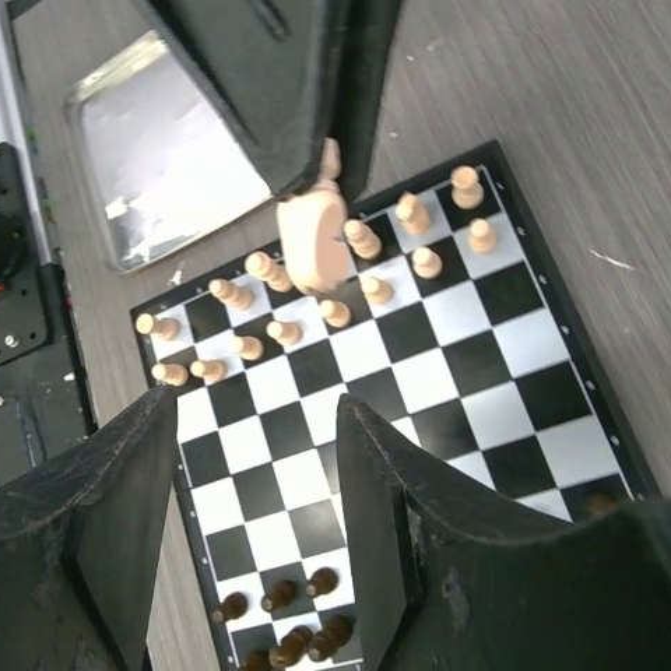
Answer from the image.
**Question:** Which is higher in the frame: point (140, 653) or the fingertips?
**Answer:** the fingertips

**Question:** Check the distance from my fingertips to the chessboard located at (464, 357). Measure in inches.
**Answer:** roughly 9.5 in

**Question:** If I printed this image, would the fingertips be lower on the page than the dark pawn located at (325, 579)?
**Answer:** no

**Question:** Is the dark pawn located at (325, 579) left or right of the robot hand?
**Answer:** right

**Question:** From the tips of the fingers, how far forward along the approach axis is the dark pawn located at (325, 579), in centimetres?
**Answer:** roughly 3.8 cm

